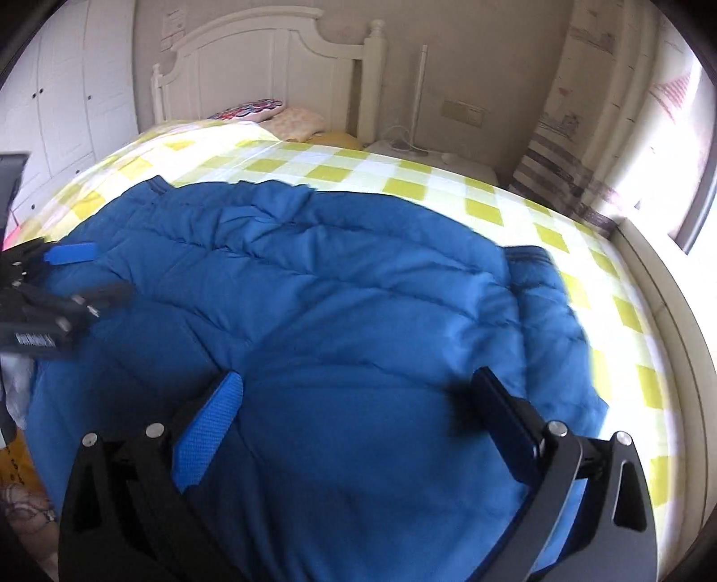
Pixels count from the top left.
How far away does point [301, 309] sit from the point where this was shot? Report lengths in centimeters. Just the number.
=> 15.0
Need to know if point [394, 294] is further from the camera than the yellow-and-white checked bedspread located at [448, 188]. Don't guess: give N/A if it isn't shown.
=> no
Order point [317, 62] and point [303, 477] by distance to the camera: which is closest?
=> point [303, 477]
Is the coat located at [538, 287] less than 30 cm from the camera? Don't guess: give N/A if it isn't shown.
=> yes
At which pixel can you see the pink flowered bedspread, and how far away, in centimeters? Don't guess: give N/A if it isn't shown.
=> N/A
